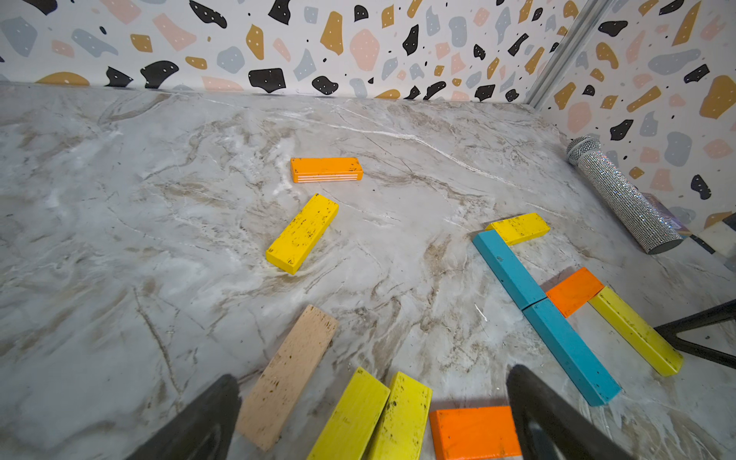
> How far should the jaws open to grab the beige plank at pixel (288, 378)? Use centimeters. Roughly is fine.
3 centimeters
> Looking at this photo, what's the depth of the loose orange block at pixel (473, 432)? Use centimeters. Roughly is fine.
19 centimeters
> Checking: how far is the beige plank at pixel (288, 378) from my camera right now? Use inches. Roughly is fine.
7 inches
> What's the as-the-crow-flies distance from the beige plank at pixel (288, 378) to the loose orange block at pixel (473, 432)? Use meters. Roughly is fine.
0.14 meters
